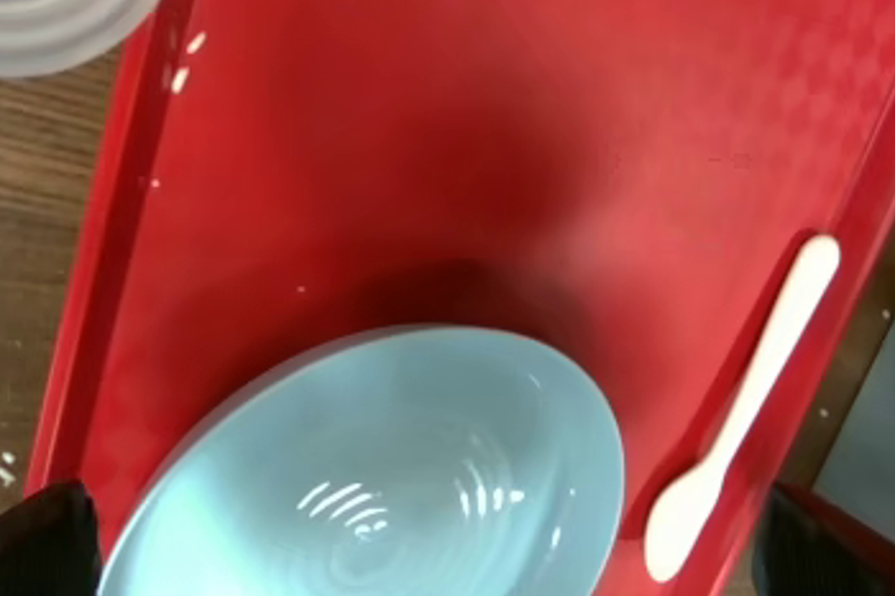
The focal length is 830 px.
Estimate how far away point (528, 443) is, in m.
0.293
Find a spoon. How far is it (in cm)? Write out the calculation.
Pixel: (684, 505)
Edges: (649, 573), (823, 236)
Size in pixels = √((823 - 649)² + (573 - 236)²) = 379 px
True size ≈ 15.7 cm
Depth = focal length · true size / size in pixels = 830 · 15.7 / 379 = 34.4 cm
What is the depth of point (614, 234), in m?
0.287
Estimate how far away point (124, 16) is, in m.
0.097
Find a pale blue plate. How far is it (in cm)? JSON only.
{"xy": [366, 538], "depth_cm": 27.8}
